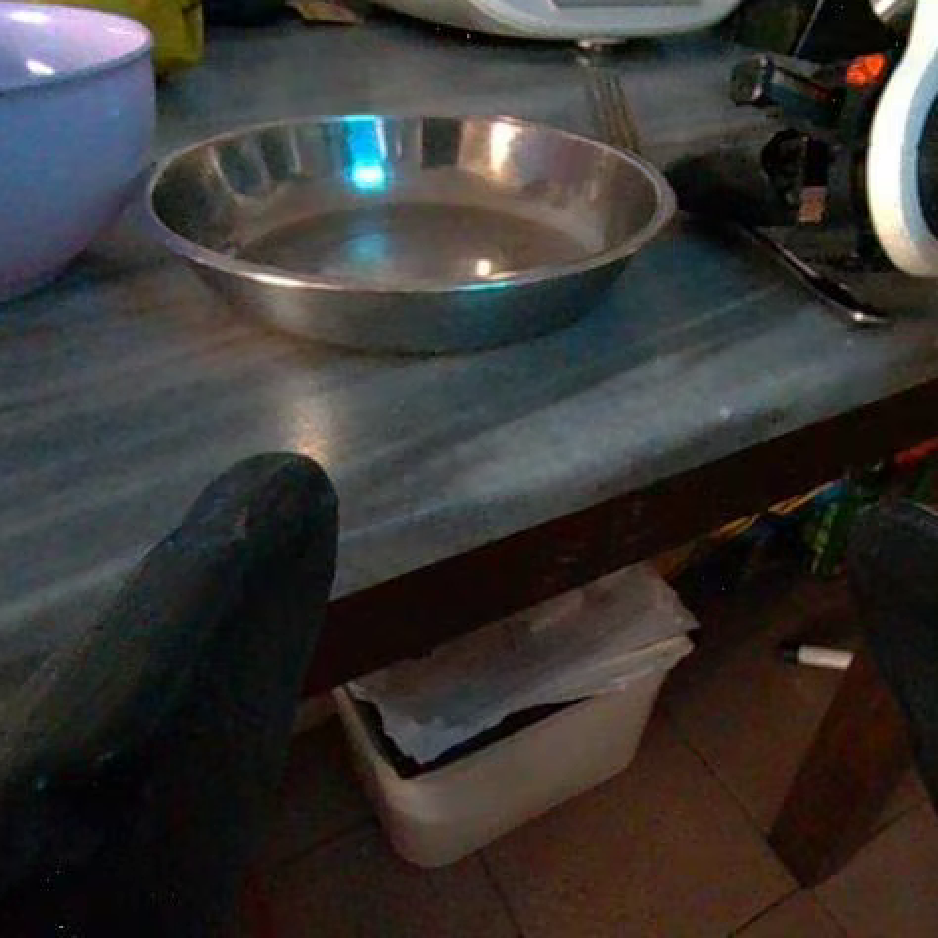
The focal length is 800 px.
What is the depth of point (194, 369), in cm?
21.0
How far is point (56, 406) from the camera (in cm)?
19.4
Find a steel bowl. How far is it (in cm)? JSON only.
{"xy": [375, 234], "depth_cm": 27.0}
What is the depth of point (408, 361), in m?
0.22
